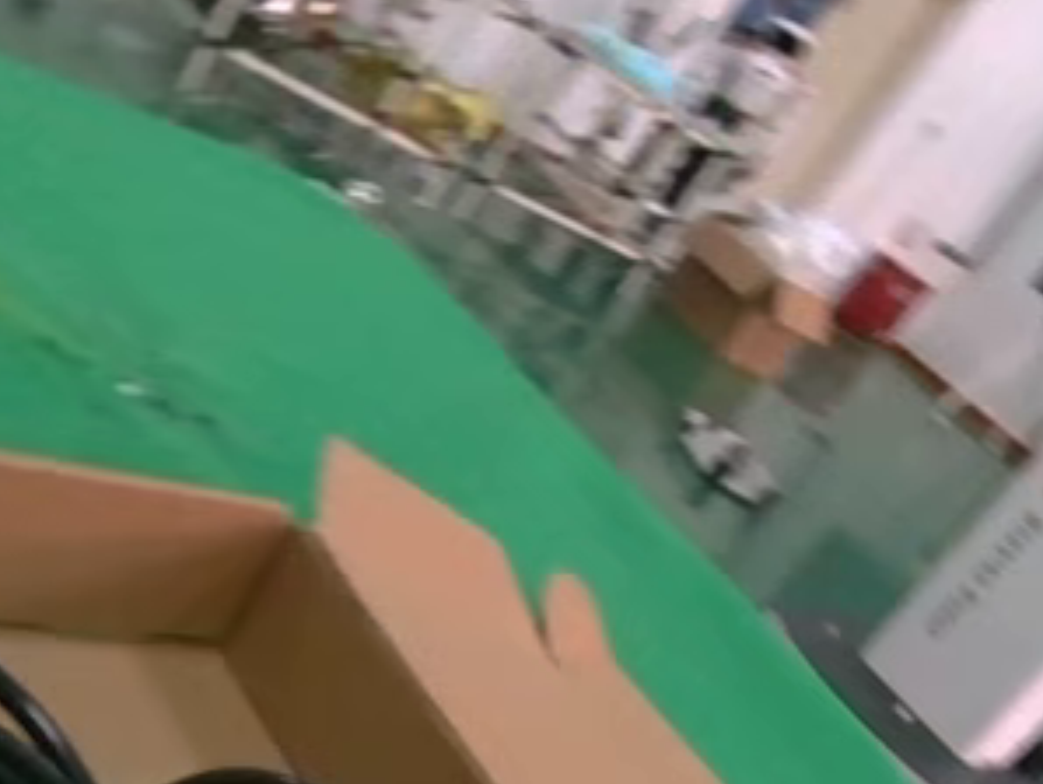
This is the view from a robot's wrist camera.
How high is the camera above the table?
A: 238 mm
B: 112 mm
A: 238 mm
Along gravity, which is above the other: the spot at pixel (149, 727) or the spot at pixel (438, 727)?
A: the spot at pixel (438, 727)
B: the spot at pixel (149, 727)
A: the spot at pixel (438, 727)
